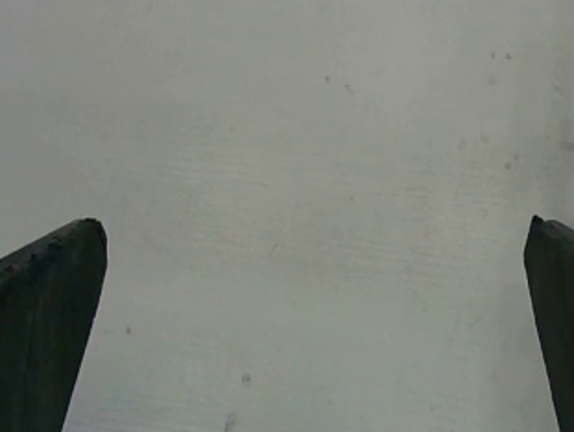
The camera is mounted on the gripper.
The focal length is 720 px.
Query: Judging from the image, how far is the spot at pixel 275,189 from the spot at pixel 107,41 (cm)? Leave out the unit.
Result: 12.0
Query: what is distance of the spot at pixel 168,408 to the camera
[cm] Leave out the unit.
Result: 35.4
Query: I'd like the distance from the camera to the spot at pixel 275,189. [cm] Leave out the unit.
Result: 36.3
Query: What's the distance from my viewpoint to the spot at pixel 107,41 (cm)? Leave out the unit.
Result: 38.1
